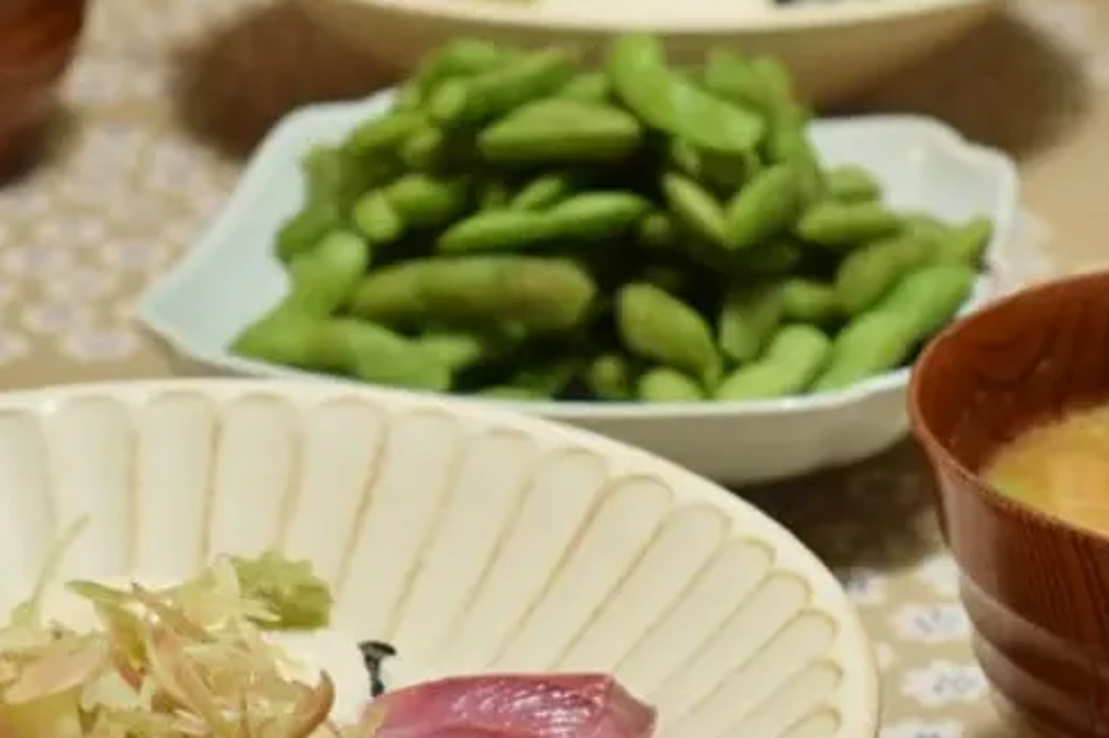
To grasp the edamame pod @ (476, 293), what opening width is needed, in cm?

1.4 cm

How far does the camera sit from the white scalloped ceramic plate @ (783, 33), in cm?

91.1 cm

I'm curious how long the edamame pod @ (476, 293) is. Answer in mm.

50 mm

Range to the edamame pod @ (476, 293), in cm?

77.8 cm

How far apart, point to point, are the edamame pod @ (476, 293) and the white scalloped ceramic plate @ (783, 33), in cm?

16.6 cm

